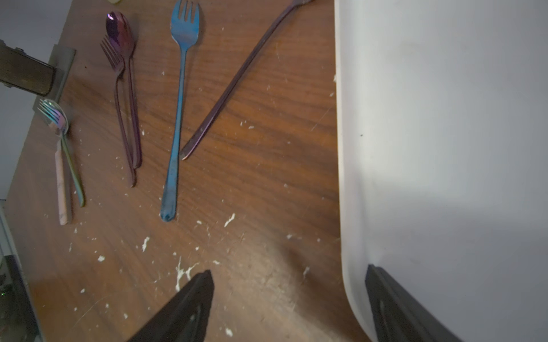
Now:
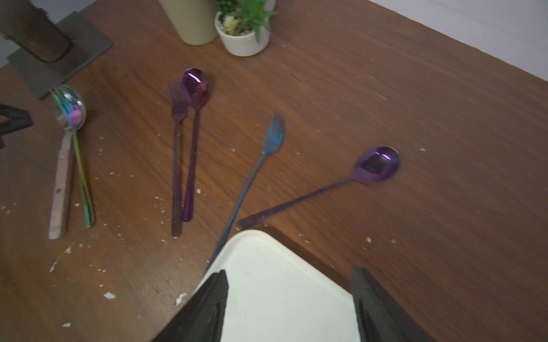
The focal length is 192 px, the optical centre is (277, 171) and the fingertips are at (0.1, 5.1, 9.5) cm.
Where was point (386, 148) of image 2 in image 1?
out of view
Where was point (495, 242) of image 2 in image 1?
out of view
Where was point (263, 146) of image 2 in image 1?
[178, 41]
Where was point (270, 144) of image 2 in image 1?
[184, 34]
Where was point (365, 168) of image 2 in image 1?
out of view
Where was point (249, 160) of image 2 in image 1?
[178, 72]
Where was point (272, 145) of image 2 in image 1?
[188, 34]
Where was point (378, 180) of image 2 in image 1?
out of view
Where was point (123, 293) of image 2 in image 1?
[108, 253]
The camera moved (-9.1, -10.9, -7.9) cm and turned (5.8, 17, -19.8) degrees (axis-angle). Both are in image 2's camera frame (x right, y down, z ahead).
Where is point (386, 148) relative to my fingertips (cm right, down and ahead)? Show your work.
Same point in image 1: out of view, so can't triangulate
Estimated depth: about 23.5 cm
Right of the camera: about 13.2 cm
Down from the camera: about -2.6 cm
From the fingertips = (right, down, depth) - fingertips = (13.2, -2.6, 23.5) - (0.1, 5.1, 9.5) = (13.1, -7.7, 14.0) cm
Would the fingertips close on that exact spot? no
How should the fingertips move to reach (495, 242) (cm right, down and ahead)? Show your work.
Same point in image 1: out of view, so can't triangulate
Estimated depth: about 20.7 cm
Right of the camera: about 23.5 cm
Down from the camera: about 7.2 cm
From the fingertips = (right, down, depth) - fingertips = (23.5, 7.2, 20.7) - (0.1, 5.1, 9.5) = (23.4, 2.1, 11.2) cm
Would the fingertips close on that exact spot? no
